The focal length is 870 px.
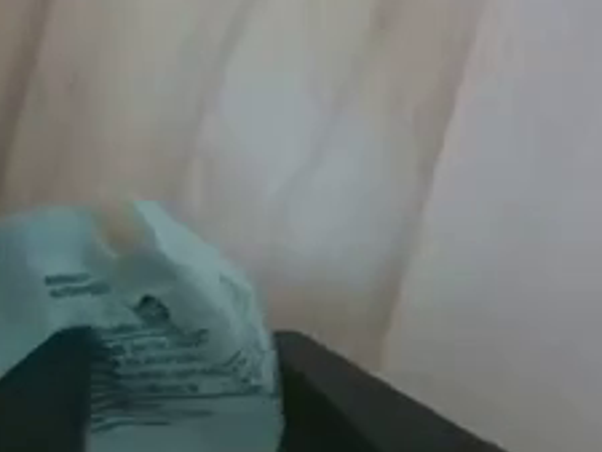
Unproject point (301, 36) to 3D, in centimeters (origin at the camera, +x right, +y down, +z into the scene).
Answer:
(-0.1, -2.4, 11.2)

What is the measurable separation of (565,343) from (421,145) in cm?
3.2

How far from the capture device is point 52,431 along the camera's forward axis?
0.07 meters

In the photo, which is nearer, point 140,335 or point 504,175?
point 140,335

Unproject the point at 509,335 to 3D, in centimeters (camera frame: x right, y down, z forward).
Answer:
(2.6, 1.4, 12.2)

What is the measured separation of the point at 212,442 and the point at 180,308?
0.74 inches

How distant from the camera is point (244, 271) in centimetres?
11.1

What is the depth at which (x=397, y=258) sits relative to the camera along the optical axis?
11.7 centimetres

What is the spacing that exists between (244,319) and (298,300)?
0.037 feet

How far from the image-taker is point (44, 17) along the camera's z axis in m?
0.10

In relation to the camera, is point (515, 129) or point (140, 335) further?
point (515, 129)

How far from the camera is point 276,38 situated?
111 millimetres

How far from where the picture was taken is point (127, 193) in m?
0.11

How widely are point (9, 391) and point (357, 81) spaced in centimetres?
5.9

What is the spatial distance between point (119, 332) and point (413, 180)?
0.141ft

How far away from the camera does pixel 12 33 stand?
0.10 meters

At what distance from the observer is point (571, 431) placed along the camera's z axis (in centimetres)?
12.5

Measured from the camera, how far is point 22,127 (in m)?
0.10

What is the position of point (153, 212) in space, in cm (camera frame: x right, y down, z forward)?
(-1.8, -0.2, 10.7)

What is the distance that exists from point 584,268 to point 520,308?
1.0 centimetres
